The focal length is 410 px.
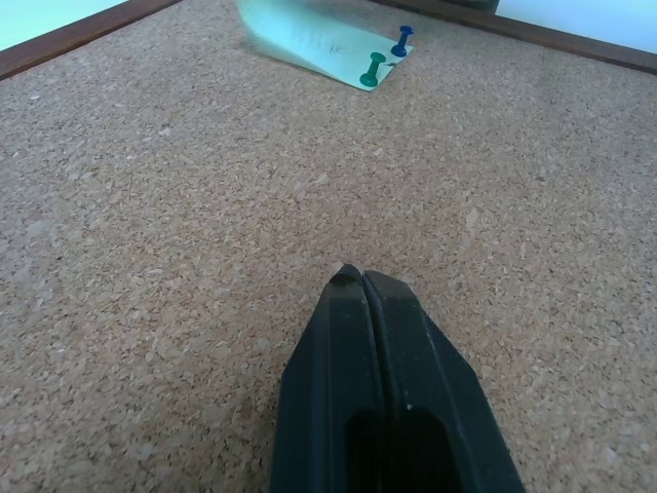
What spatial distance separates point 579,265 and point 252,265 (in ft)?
0.31

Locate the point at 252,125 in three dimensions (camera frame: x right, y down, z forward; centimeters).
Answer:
(-2.9, -4.6, 15.1)

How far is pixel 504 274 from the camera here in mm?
114

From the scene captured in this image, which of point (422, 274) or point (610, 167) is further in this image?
point (610, 167)

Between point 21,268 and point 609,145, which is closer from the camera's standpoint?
point 21,268

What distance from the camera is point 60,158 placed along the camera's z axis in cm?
13.4

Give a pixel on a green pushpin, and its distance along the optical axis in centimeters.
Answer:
[372,70], 17.9 centimeters

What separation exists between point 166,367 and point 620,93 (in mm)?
215

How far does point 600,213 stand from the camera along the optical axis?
131 millimetres

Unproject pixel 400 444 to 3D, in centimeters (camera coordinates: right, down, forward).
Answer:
(1.1, 2.9, 5.9)

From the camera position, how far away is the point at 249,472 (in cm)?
8.0

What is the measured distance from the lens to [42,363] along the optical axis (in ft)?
0.30

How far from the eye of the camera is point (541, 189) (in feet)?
0.45

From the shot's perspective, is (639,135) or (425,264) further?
(639,135)

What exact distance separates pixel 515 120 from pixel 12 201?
7.11 inches

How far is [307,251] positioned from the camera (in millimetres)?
115

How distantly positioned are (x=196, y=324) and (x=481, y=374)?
70 millimetres

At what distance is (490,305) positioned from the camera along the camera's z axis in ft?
0.35
